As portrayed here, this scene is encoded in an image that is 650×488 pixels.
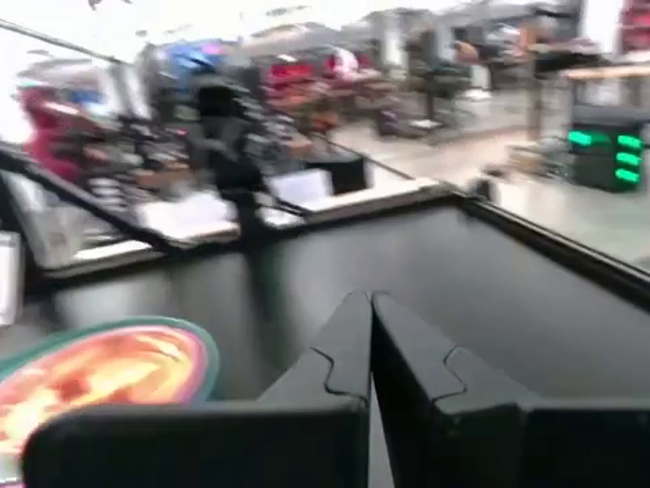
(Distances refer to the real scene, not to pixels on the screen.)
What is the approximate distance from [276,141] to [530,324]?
0.397 meters

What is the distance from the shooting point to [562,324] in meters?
0.395

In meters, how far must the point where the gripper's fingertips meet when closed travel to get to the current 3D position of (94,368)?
0.372

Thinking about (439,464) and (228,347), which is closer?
(439,464)

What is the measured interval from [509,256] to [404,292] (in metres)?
0.149

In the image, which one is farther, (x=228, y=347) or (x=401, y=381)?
(x=228, y=347)

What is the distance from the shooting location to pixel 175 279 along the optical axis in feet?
2.146

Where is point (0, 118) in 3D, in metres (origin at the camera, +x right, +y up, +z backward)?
(-0.480, 0.185, -0.653)

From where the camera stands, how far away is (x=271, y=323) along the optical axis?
486 mm

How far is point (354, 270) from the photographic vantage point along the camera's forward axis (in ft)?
1.902

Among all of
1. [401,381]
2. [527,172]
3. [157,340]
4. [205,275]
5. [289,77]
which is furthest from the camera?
[289,77]

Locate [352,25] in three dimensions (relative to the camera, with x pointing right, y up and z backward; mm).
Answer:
(297, 2335, -4704)

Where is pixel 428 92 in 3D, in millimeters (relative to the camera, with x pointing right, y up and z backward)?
(1187, 1730, -5048)

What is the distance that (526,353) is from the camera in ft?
1.200

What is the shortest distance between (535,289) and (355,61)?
480.6cm

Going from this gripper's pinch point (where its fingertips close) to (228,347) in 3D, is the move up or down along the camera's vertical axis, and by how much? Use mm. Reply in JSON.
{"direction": "down", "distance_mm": 87}

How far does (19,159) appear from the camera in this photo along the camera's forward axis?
65.4 cm

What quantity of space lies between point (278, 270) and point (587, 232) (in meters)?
2.395

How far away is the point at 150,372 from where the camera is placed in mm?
381

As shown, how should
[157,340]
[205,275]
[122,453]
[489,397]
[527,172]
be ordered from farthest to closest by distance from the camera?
[527,172] > [205,275] > [157,340] > [489,397] > [122,453]

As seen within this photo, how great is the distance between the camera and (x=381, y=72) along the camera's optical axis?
16.144ft

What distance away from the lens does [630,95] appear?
11.029ft

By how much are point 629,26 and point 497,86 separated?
1.574 m

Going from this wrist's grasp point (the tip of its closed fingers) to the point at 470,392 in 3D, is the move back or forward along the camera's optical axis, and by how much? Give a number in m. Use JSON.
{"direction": "back", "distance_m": 0.049}

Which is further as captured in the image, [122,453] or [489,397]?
[489,397]

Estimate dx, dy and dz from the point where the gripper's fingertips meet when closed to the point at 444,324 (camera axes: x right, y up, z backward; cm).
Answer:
(10.5, -5.9, -31.9)

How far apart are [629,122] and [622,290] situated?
299.7cm
